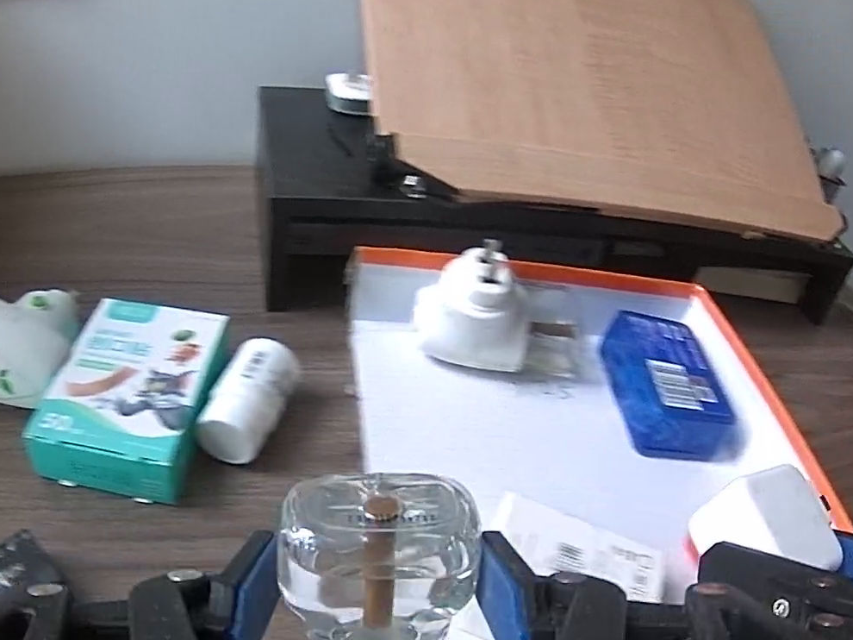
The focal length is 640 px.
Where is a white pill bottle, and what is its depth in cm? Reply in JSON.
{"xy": [239, 417], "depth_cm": 27.3}
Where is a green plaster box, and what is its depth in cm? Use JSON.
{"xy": [110, 424], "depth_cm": 25.5}
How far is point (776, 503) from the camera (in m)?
0.160
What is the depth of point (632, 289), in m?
0.373
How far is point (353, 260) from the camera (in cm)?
34.3
